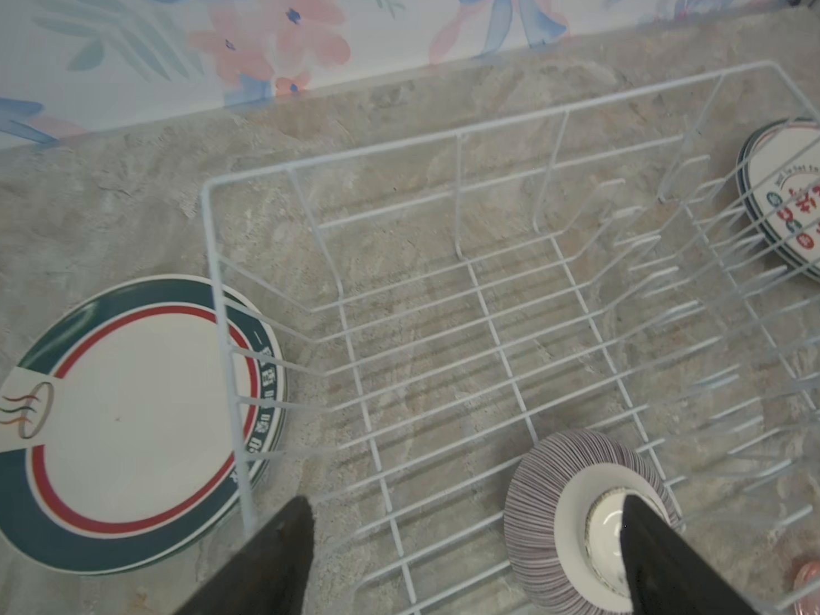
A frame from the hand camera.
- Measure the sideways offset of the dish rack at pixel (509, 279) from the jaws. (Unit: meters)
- 0.044 m to the right
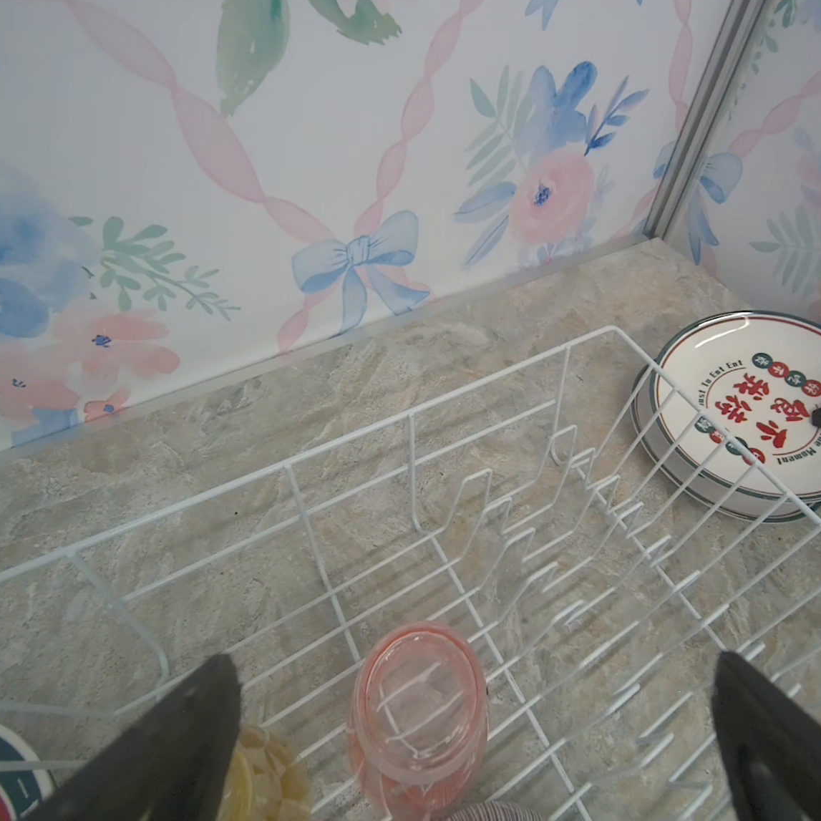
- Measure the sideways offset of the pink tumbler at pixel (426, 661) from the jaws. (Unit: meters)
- 0.022 m to the left
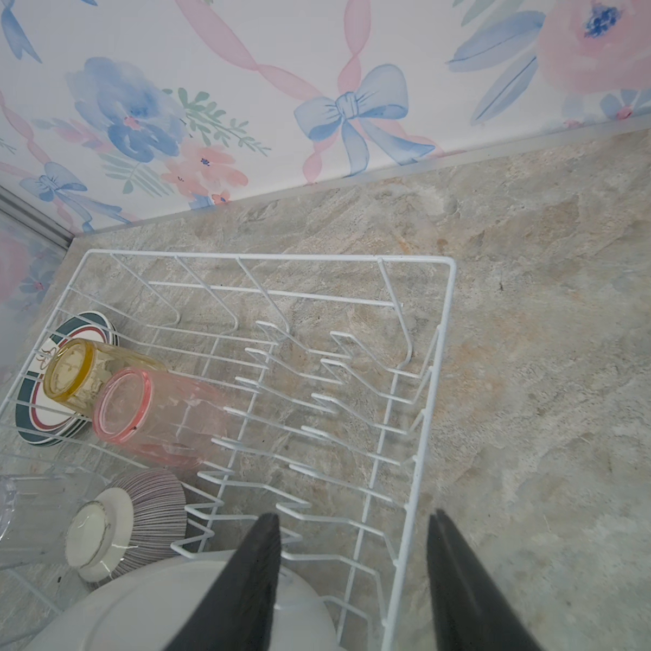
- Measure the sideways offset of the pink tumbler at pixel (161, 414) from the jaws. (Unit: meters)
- 0.168 m to the left
